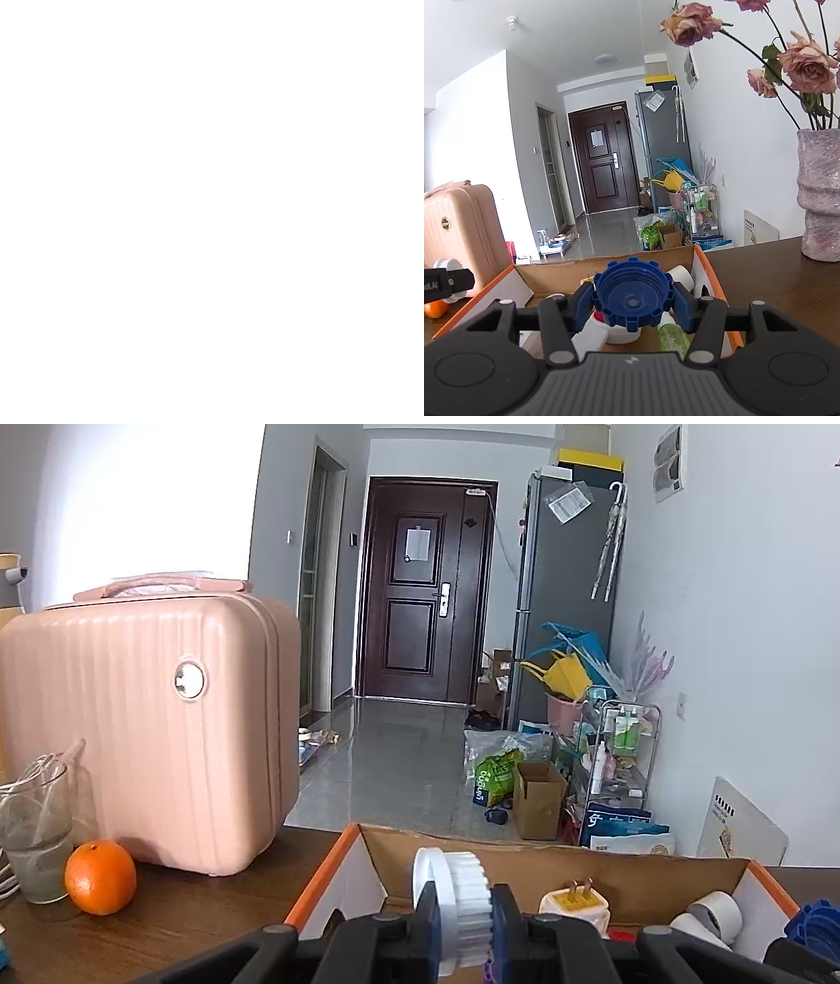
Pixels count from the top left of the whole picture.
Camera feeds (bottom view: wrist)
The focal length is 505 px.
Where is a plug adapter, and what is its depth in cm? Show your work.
Pixel: (573, 902)
Opposite edges: (549, 892), (611, 914)
Span in the image = √((611 - 549)² + (914 - 892)²) = 66 px
Real span ≈ 4.7 cm
Distance from the camera = focal length × real span / span in the image = 505 × 4.7 / 66 = 36.0 cm
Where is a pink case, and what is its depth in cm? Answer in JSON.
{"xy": [149, 733], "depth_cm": 34.3}
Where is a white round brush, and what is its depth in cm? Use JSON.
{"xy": [455, 885], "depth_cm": 13.9}
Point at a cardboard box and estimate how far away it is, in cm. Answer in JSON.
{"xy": [364, 862], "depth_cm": 37.7}
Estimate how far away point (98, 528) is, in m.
2.191
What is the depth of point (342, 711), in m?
4.251
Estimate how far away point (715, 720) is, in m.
1.460
